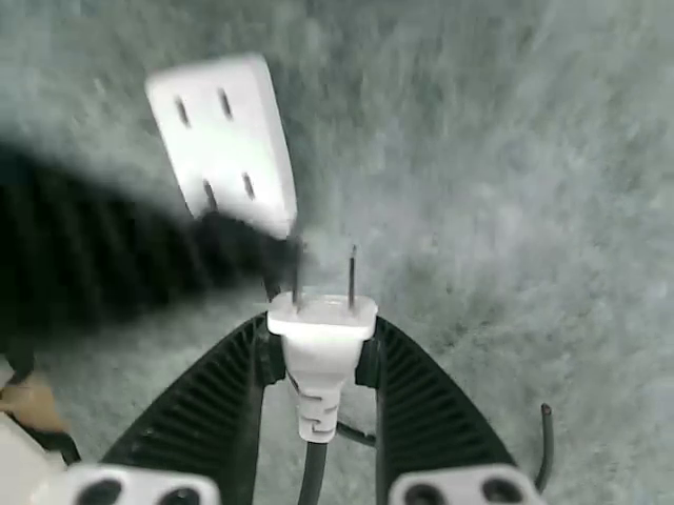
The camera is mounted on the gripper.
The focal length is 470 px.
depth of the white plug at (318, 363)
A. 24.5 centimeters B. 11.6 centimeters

B.

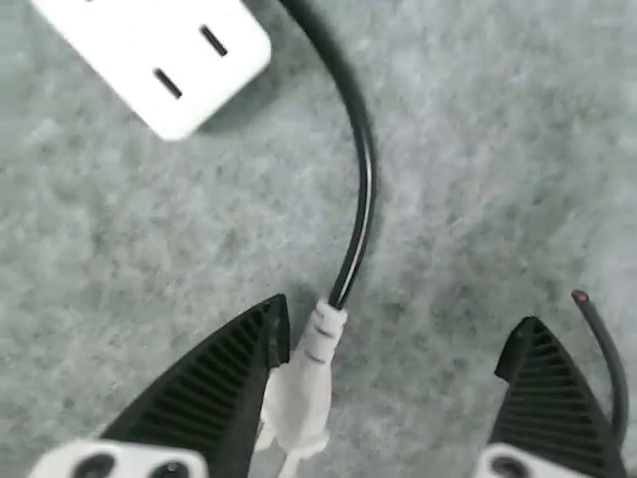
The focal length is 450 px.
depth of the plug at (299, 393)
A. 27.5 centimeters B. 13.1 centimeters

B.

